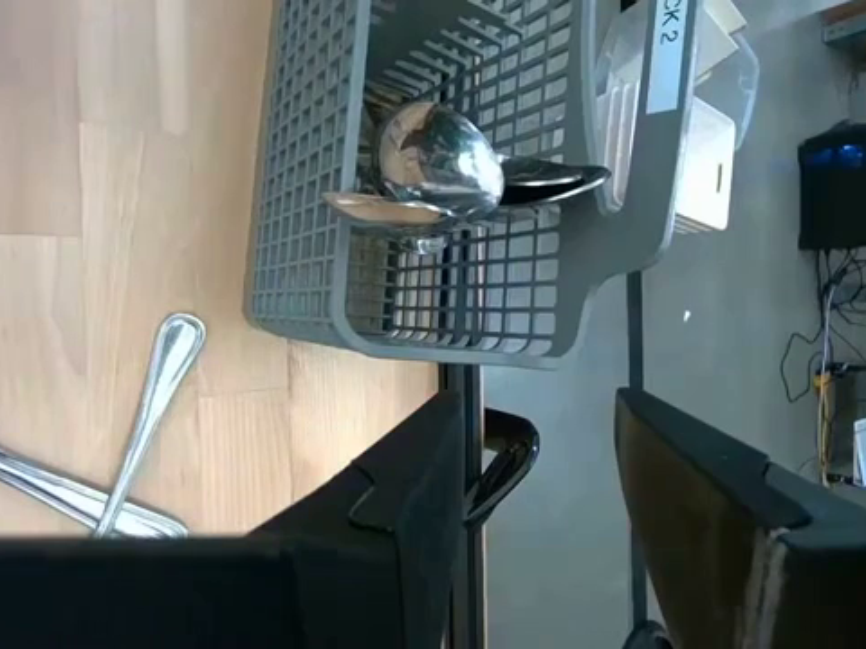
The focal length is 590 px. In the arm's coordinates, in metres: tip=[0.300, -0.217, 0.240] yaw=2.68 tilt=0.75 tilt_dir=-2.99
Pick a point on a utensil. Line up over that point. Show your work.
Utensil: at (179, 343)
Going straight down, the gripper lands at: (215, 377)
Error right in the picture ≈ -0.018 m
Error up in the picture ≈ 0.017 m
Picture right, in the arm's axes = (cos(yaw), sin(yaw)) = (cos(2.68), sin(2.68)) = (-0.895, 0.445)
Picture up, in the arm's axes = (-sin(yaw), cos(yaw)) = (-0.445, -0.895)
Move = error right × picture right + error up × picture up = -0.018 × (-0.895, 0.445) + 0.017 × (-0.445, -0.895) = (0.009, -0.023) m
New position = tip + move = (0.300, -0.217) + (0.009, -0.023) = (0.309, -0.240) m
Distance to move = √(0.009² + (-0.023)²) = 0.025 m
Lined up to begin with (within 0.02 m)? 0.025 ≥ 0.02, so no
